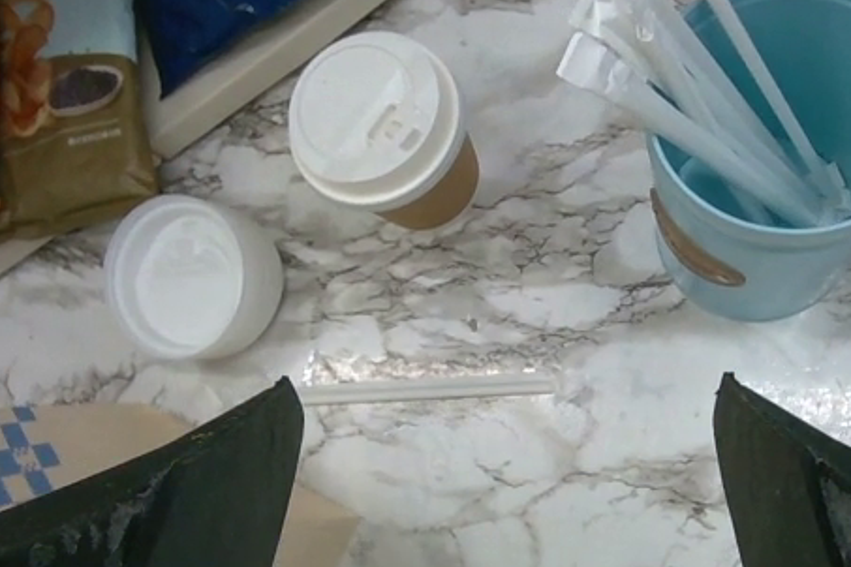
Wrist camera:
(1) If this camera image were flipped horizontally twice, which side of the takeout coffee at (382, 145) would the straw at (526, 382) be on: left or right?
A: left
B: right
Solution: B
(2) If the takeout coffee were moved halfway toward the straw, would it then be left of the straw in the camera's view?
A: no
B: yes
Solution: B
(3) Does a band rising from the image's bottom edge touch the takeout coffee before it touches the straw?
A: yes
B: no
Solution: B
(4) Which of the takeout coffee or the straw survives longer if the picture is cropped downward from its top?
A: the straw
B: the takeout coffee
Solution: A
